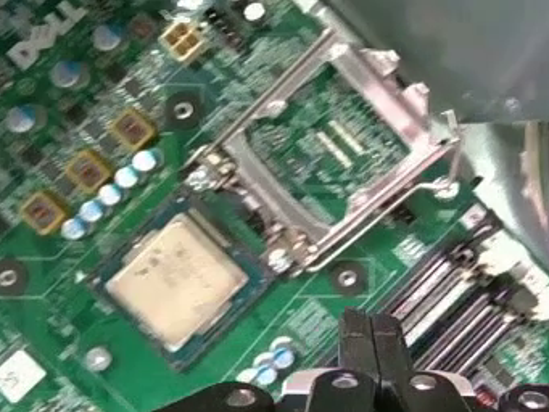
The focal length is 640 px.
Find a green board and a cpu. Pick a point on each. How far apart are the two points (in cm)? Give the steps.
Green board: at (5, 103), depth ≈ 19.8 cm
Cpu: at (171, 282), depth ≈ 19.7 cm
Offset in the image plane ≈ 7.6 cm
Depth offset = 19.8 − 19.7 = 0.1 cm
Straight-line distance = √(offset in the image plane² + depth offset²) = √(7.6² + 0.1²) = 7.6 cm
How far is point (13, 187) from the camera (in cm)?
19.8
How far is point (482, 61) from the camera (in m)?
0.137
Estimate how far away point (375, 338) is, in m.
0.142
